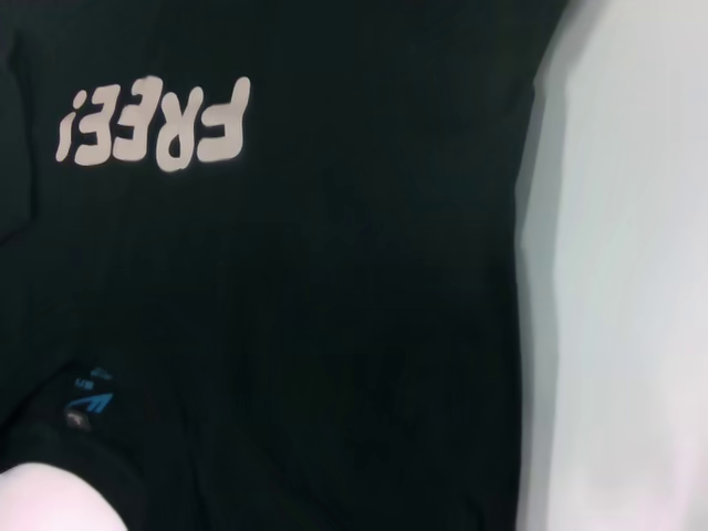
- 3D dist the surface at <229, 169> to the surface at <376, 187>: 4 in
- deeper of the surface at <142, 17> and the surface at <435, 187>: the surface at <142, 17>
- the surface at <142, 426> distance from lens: 14 in
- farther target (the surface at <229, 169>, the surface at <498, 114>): the surface at <229, 169>
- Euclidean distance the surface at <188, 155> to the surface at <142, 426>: 6 in
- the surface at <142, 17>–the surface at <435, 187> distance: 11 in
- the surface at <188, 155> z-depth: 15 in
